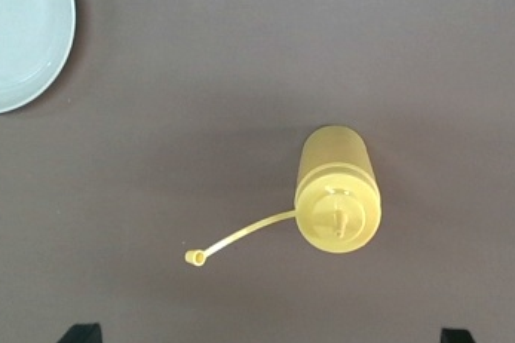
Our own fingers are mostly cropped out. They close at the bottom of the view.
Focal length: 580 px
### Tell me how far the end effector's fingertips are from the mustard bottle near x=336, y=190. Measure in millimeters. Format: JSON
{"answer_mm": 244}

